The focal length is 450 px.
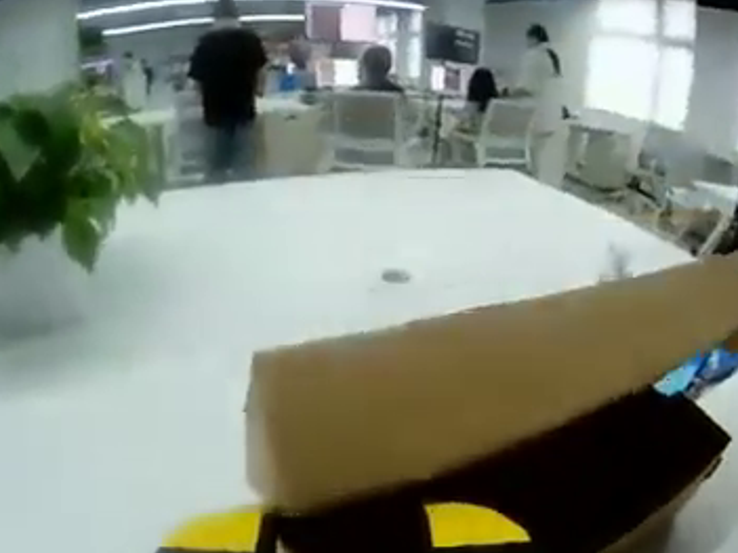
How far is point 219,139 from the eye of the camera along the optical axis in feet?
8.615

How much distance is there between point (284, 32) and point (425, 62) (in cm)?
222.2

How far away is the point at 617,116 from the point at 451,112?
2139mm

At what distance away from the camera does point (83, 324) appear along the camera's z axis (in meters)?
0.460

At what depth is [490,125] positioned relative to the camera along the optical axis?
326.4cm

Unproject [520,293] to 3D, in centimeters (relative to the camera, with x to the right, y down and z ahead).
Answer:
(20.6, 2.1, 58.1)

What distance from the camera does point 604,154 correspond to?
14.016 ft

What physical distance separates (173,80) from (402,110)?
11.300ft

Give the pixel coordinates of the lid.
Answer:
(499, 362)

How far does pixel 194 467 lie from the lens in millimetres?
299

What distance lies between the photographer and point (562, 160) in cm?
390.4

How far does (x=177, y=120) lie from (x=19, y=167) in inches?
108.34

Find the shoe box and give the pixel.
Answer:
(539, 511)

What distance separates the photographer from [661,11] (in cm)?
350.7

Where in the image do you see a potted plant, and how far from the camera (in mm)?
[17, 196], 336 mm

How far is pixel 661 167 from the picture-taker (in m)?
3.887

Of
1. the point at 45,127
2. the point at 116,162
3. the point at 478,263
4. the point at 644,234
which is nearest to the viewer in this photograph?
the point at 45,127

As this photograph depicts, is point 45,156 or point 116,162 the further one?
point 116,162

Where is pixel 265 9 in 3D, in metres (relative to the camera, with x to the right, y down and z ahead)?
(-1.196, -3.270, 4.602)

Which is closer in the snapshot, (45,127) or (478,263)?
(45,127)
